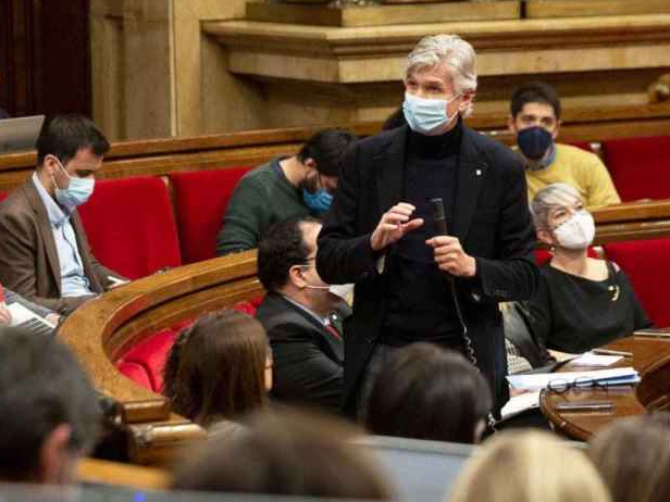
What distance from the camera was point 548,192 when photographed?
10.3 m

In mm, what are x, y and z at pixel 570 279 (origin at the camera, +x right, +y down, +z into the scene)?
(659, 81, 10267)

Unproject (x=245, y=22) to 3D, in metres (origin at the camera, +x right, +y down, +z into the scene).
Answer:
(-0.37, -0.94, 15.11)

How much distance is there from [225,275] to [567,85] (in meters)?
5.62

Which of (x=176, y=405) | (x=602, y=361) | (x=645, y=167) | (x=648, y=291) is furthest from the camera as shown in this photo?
(x=645, y=167)

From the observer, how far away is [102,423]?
5.97 metres

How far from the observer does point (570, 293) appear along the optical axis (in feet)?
33.5

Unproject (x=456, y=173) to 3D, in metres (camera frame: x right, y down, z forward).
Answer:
(0.25, -0.16, 7.61)

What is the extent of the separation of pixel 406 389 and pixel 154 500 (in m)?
1.94

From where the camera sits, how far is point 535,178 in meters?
12.8

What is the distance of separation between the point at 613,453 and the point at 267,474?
1.35 metres

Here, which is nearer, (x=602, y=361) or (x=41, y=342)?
(x=41, y=342)

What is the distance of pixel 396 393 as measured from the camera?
5249 millimetres

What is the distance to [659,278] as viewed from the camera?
11.3 meters

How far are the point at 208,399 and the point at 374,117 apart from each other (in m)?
7.97

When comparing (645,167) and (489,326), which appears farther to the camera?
(645,167)

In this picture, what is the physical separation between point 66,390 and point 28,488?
0.36 meters

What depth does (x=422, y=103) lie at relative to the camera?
295 inches

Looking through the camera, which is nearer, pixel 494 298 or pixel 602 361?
pixel 494 298

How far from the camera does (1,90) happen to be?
57.8 feet

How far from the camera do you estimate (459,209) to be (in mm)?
7615

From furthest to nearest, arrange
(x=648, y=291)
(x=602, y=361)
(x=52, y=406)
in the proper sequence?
(x=648, y=291), (x=602, y=361), (x=52, y=406)

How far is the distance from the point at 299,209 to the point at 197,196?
647 mm
